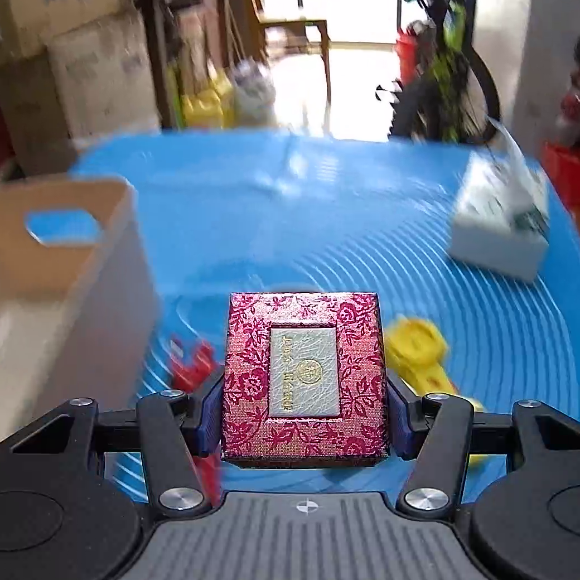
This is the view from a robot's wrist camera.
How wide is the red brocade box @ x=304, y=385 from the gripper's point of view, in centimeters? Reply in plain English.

5 centimetres wide.

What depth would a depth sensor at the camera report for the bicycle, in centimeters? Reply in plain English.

Looks like 84 centimetres.

